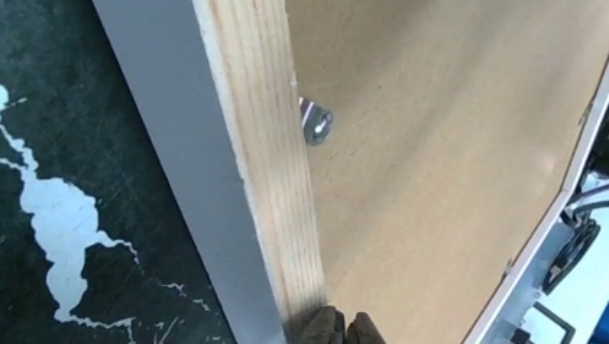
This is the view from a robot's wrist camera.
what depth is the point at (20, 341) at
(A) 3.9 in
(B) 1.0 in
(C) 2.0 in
(A) 3.9 in
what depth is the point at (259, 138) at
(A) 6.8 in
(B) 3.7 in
(B) 3.7 in
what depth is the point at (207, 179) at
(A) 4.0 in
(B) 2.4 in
(A) 4.0 in
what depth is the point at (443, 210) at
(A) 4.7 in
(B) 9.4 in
(B) 9.4 in
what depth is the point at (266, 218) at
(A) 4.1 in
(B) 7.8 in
(A) 4.1 in
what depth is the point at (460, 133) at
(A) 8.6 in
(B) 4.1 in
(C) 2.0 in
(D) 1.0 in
(A) 8.6 in
